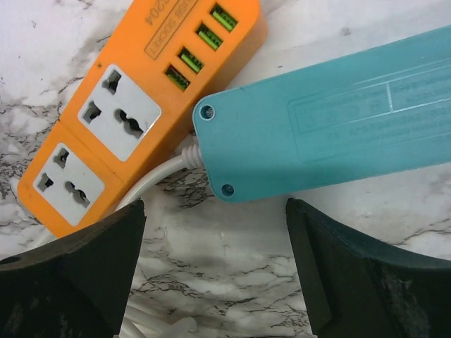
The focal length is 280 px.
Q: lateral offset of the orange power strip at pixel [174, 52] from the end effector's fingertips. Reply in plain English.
The sideways correction needed to align the end effector with the orange power strip at pixel [174, 52] is 1.7 cm left.

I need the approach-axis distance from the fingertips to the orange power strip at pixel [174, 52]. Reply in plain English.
Measured along the approach axis, the fingertips are short of the orange power strip at pixel [174, 52] by 3.4 cm.

